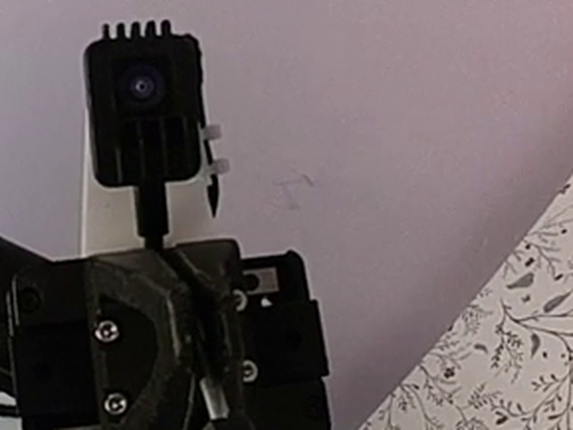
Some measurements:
**Question:** In this picture, how far from the camera is the spot at <88, 12>, in cm? Digits only.
**Answer:** 59.2

**Question:** The spot at <532, 169> and the spot at <536, 367>: which is further from the camera?
**Answer:** spot at <532, 169>

**Question:** camera to the spot at <167, 119> distance pls
(Unit: cm) Digits only.
**Answer:** 21.7

**Question:** What's the camera's distance to the spot at <332, 4>, in cm? Digits only.
**Answer:** 65.7

**Question:** Tell me the distance between the camera and the spot at <453, 135>. (Unit: cm) Digits only.
**Answer:** 71.5

